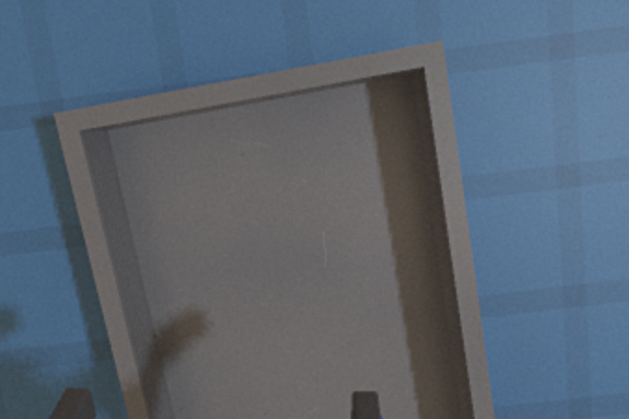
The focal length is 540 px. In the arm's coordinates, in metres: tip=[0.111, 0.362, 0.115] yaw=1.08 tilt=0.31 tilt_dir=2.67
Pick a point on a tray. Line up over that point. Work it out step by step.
Tray: pixel (290, 317)
Spot straight below the gripper: (256, 300)
Gap right in the image ≈ 0.014 m
Gap up in the image ≈ -0.007 m
Image right, in the arm's axes = (cos(yaw), sin(yaw)) = (cos(1.08), sin(1.08)) = (0.471, 0.882)
Image up, in the arm's axes = (-sin(yaw), cos(yaw)) = (-0.882, 0.471)
Move = gap right × image right + gap up × image up = 0.014 × (0.471, 0.882) + (-0.007) × (-0.882, 0.471) = (0.013, 0.009) m
New position = tip + move = (0.111, 0.362) + (0.013, 0.009) = (0.124, 0.371) m
Length of the move = √(0.013² + 0.009²) = 0.016 m
Lined up before moving (within 0.02 m)? 0.016 < 0.02, so yes
